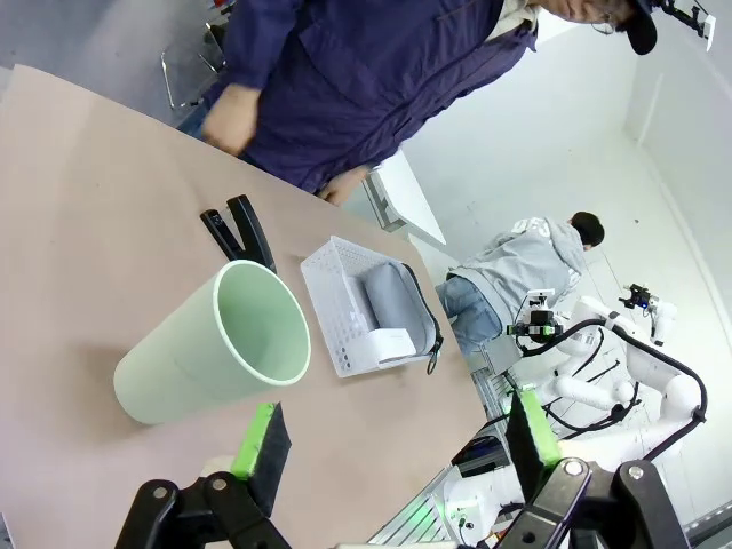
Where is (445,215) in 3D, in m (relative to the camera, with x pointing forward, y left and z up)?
(3.390, -0.659, 0.545)

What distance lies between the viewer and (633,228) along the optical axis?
2657 millimetres

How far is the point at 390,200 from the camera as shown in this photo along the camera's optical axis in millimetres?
1368

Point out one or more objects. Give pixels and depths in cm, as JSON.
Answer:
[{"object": "cup", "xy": [219, 348], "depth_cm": 22.8}]

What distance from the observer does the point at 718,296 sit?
7.320 ft

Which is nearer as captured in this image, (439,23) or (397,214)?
(439,23)

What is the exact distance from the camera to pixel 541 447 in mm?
101

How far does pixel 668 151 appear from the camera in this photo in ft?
7.606

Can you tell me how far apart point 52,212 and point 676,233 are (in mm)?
3391

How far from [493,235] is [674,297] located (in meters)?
1.536

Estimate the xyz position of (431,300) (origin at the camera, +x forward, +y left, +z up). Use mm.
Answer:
(1174, -187, -55)

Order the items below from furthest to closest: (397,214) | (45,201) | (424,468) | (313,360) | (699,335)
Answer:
1. (699,335)
2. (397,214)
3. (424,468)
4. (313,360)
5. (45,201)

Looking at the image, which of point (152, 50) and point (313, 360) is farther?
point (152, 50)

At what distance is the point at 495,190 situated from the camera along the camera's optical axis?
3.216 metres

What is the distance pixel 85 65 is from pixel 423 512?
83.99 inches

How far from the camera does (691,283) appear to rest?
2.369 m

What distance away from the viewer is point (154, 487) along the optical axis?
8.8cm

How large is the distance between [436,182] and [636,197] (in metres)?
1.583
